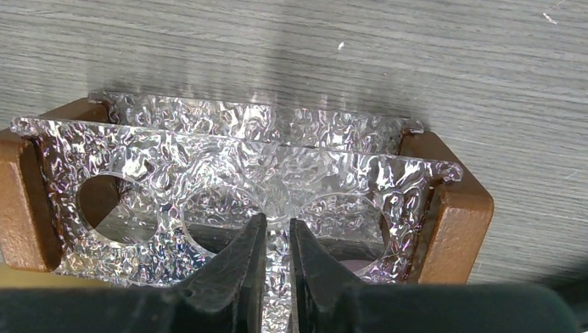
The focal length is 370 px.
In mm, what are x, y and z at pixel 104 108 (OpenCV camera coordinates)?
(-97, -30, 185)

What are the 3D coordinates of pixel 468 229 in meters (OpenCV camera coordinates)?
(0.062, 0.023, 0.131)

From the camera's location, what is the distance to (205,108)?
0.635ft

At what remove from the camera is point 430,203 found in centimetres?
13.9

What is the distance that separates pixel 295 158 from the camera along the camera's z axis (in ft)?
0.447

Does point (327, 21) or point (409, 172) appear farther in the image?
point (327, 21)

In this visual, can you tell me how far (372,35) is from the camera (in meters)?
0.182

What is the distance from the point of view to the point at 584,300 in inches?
8.35

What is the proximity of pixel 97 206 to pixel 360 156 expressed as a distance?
0.116 m

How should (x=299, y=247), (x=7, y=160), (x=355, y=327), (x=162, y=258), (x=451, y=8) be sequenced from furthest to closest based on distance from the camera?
1. (x=451, y=8)
2. (x=162, y=258)
3. (x=7, y=160)
4. (x=299, y=247)
5. (x=355, y=327)

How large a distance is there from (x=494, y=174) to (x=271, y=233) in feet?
0.446

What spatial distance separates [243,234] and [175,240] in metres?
0.048

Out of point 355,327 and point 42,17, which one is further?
point 42,17

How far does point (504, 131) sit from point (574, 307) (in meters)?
0.114

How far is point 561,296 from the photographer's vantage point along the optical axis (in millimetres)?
222

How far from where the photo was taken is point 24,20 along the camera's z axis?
186 millimetres

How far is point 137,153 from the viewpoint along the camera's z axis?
5.37 inches

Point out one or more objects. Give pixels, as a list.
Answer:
- clear textured tray (176, 156)
